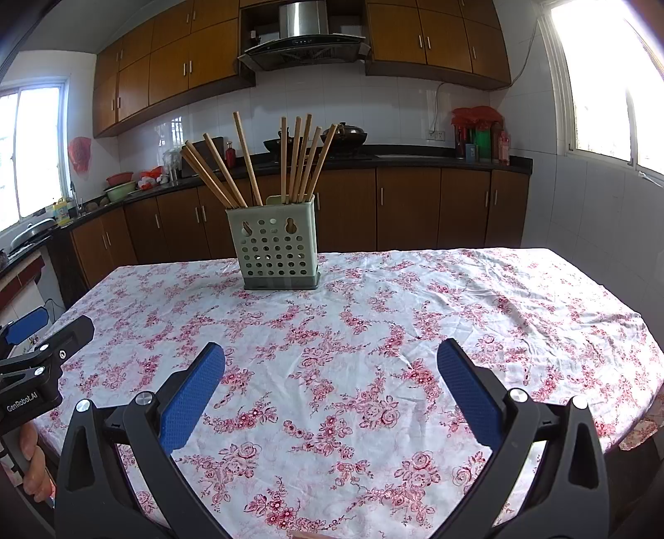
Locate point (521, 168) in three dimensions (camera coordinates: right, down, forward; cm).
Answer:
(133.5, -70.9, 132.7)

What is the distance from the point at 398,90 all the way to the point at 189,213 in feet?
6.005

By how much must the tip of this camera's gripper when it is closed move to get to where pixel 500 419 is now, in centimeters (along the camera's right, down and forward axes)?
(5.1, 1.0, -7.3)

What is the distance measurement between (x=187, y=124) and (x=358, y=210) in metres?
1.723

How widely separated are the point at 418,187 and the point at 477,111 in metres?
1.005

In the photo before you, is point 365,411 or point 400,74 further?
point 400,74

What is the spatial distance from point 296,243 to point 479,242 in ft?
5.368

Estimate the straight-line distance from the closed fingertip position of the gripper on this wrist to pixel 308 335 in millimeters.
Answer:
193

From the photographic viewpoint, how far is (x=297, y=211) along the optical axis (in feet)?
1.158

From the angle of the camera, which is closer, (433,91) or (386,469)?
(386,469)

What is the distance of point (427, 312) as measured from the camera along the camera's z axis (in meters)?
0.338

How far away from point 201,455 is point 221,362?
146 millimetres

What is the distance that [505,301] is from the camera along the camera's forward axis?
325 mm

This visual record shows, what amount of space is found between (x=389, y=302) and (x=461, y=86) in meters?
2.248

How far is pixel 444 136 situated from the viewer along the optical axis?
177.5cm

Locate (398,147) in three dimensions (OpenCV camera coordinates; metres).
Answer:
(0.532, -0.972, 1.837)

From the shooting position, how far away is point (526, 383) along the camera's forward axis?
0.198 meters

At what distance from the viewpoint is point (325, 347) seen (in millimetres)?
293

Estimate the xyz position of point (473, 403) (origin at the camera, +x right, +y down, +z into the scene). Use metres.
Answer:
(0.051, 0.048, 0.073)

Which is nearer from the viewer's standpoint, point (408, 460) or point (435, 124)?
point (408, 460)

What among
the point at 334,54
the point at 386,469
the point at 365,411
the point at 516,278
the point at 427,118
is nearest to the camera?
the point at 386,469

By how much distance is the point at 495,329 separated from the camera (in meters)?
0.284

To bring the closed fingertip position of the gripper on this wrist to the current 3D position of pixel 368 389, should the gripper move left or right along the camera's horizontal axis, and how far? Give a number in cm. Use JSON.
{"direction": "right", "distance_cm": 3.6}

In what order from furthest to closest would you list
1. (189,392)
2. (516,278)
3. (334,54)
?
(334,54), (516,278), (189,392)

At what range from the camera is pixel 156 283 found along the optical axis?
0.458 metres

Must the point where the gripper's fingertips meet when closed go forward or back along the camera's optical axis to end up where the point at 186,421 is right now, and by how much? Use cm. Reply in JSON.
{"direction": "back", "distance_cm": 6.1}

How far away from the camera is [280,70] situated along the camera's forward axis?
1570 millimetres
